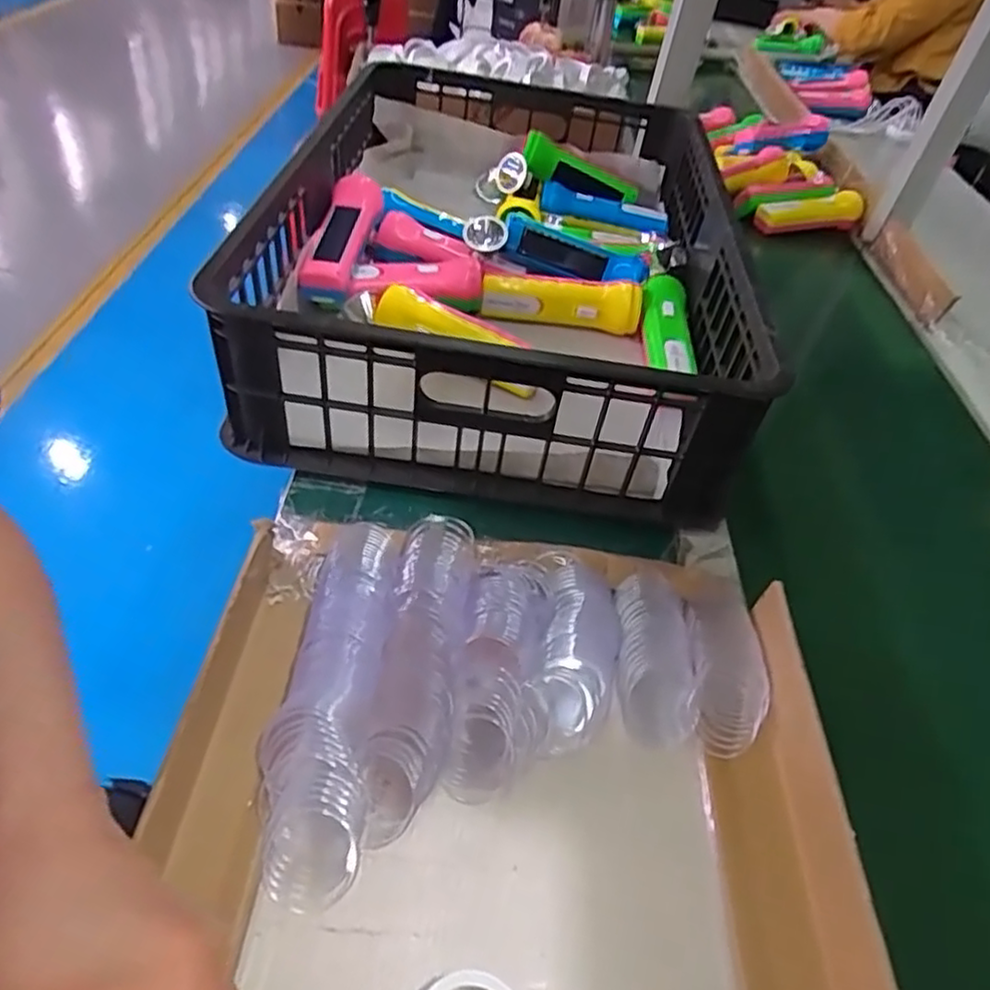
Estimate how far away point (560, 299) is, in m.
0.667
